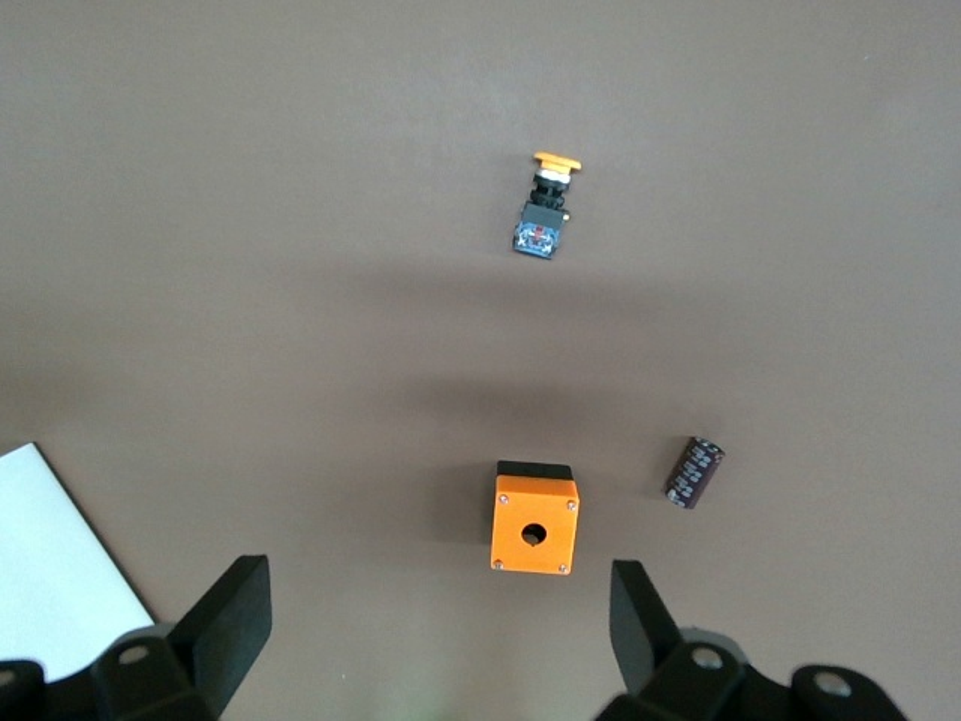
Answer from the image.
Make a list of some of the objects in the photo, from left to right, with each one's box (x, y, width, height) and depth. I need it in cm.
- white board: [0, 445, 153, 235], 54.4 cm
- orange box with hole: [491, 461, 89, 114], 50.3 cm
- black cylindrical capacitor: [664, 437, 61, 72], 52.7 cm

